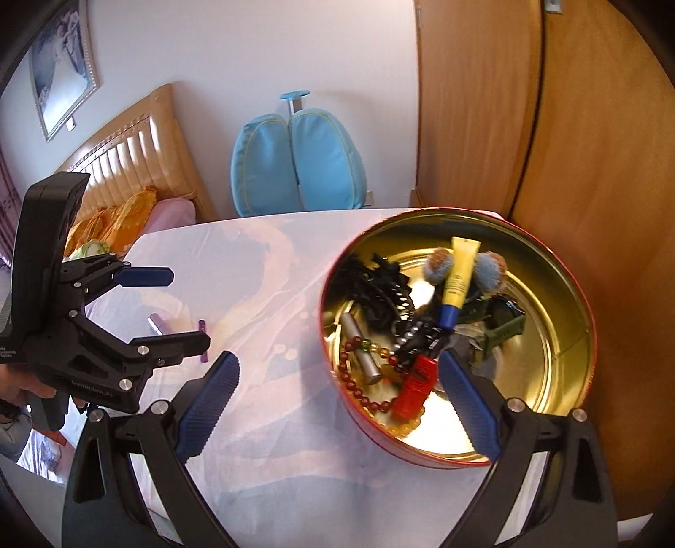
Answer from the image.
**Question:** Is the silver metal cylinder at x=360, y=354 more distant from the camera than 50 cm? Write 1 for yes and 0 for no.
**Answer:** 0

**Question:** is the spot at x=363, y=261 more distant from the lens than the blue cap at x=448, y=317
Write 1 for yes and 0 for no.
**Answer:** 1

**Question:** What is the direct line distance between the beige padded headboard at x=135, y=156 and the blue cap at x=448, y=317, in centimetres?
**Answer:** The distance is about 149.5 cm.

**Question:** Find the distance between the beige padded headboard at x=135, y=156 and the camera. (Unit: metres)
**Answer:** That's 0.894 m.

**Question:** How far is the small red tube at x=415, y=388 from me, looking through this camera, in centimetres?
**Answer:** 19.3 cm.

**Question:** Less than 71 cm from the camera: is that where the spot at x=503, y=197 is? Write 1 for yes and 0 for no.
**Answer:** 1

